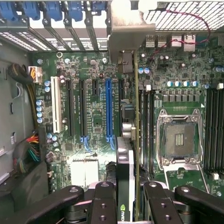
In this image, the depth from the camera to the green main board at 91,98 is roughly 11.5 in.
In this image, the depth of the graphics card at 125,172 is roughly 5.2 in.
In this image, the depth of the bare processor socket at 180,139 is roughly 11.8 in.
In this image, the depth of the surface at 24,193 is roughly 8.2 in.
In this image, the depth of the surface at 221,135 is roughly 11.8 in.
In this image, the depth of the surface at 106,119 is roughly 11.5 in.
